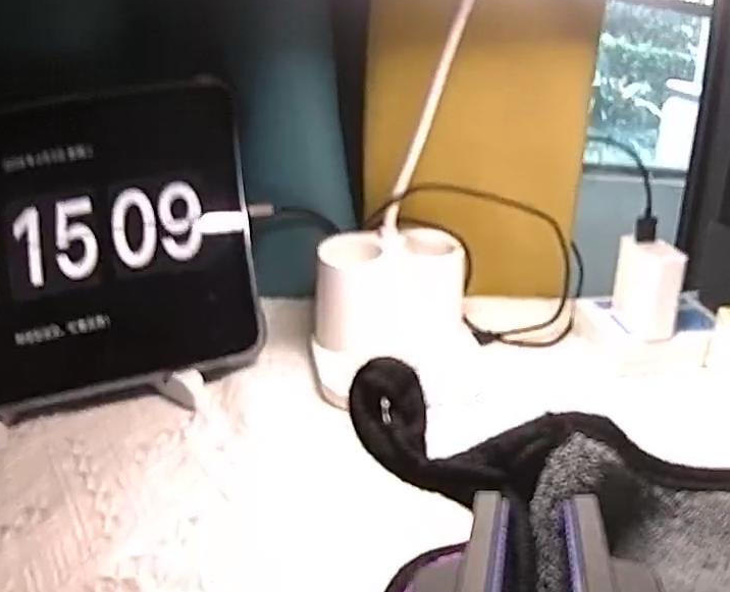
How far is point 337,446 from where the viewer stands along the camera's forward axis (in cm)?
31.9

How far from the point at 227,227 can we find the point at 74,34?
0.17m

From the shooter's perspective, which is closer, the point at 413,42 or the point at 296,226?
the point at 413,42

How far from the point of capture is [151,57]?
1.226ft

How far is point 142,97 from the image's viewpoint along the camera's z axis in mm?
368

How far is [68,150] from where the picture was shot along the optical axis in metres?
0.35

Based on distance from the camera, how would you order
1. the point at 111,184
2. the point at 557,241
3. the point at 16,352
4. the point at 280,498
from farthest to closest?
the point at 557,241 > the point at 111,184 > the point at 16,352 > the point at 280,498

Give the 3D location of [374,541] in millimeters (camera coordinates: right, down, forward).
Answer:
(1, 105, 256)

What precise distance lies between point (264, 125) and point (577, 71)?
194 millimetres

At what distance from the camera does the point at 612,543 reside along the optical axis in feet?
0.35

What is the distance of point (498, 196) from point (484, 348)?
0.336ft

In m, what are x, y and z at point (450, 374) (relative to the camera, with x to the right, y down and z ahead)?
(0.050, 0.046, 0.365)

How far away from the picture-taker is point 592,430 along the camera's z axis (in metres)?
0.13

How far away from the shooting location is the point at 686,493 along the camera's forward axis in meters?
0.11

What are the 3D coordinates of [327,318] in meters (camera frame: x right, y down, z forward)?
(-0.023, 0.013, 0.384)

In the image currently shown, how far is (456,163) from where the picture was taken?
378 mm

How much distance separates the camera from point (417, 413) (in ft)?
0.50

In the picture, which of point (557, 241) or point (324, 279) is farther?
point (557, 241)

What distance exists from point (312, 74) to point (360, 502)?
252 millimetres

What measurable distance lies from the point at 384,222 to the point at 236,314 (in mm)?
107

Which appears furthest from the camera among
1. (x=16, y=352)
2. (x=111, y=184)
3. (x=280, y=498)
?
(x=111, y=184)

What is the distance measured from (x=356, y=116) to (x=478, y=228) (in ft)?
0.36
